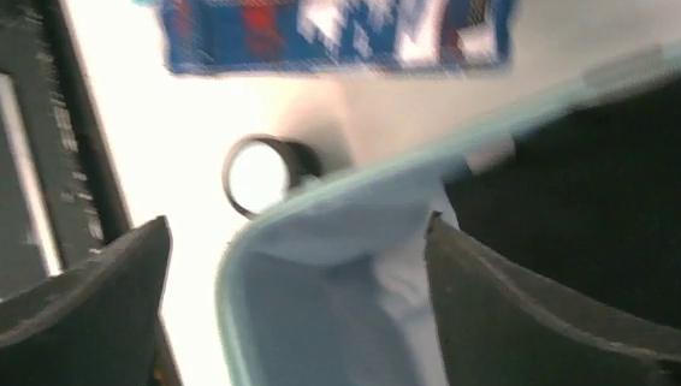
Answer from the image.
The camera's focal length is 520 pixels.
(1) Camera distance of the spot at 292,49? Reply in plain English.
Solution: From the viewpoint of this photo, the spot at 292,49 is 0.243 m away.
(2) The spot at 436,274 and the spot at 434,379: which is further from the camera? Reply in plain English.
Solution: In terms of distance to the camera, between the spot at 436,274 and the spot at 434,379 the larger belongs to the spot at 434,379.
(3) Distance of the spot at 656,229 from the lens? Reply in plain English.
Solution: The spot at 656,229 sits 0.266 m from the camera.
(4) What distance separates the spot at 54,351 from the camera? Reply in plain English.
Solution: Looking through the camera, the spot at 54,351 is about 0.073 m away.
